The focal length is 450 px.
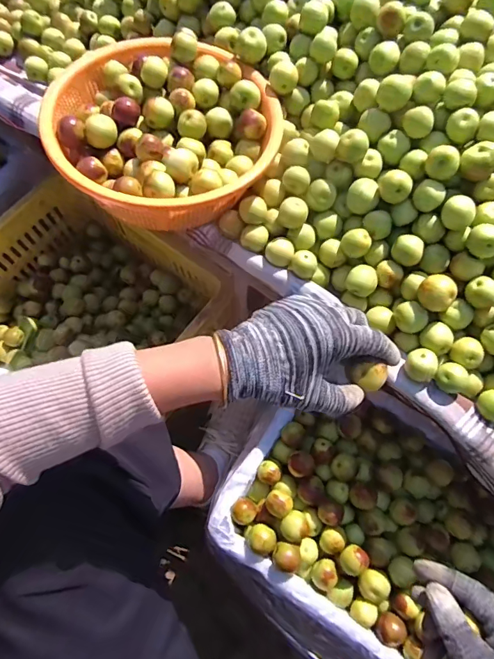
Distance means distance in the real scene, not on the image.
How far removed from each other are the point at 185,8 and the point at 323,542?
73.5 centimetres

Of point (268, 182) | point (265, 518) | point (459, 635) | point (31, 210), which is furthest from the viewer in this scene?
point (31, 210)

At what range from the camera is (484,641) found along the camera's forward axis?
339 millimetres

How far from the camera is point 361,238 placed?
1.636 feet

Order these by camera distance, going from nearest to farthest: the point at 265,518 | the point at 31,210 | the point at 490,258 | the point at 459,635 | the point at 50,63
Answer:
the point at 459,635
the point at 490,258
the point at 265,518
the point at 50,63
the point at 31,210

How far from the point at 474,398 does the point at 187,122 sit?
445mm

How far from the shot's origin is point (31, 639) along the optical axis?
0.382m

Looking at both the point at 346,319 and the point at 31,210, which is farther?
the point at 31,210

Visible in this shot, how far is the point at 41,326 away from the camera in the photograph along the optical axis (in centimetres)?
76.5

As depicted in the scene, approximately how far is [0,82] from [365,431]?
712 millimetres

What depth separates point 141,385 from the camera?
31.3 centimetres

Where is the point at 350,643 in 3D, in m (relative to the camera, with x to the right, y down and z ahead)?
(0.126, 0.384, 0.545)

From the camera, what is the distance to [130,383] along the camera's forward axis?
31.2 cm

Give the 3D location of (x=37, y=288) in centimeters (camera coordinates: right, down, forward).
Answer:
(-37.0, -7.3, 78.7)

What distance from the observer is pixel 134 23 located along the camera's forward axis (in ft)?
2.088

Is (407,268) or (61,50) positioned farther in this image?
(61,50)

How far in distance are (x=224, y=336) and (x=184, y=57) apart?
15.96 inches

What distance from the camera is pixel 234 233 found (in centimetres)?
53.3

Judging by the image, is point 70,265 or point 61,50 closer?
point 61,50

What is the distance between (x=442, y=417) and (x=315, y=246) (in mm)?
237

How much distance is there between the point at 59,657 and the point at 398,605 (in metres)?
0.389

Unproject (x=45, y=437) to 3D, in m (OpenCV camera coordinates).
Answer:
(-0.139, 0.074, 0.306)

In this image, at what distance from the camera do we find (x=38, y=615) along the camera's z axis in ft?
1.253
